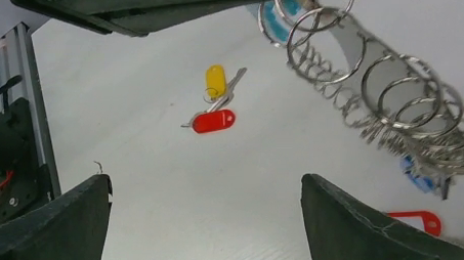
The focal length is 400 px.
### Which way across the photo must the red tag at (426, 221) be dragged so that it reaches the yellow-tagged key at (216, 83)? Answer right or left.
Left

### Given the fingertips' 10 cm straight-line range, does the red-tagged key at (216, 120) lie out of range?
Yes

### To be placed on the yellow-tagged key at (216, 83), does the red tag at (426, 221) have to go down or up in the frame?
Up

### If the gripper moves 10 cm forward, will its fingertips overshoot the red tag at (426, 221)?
Yes

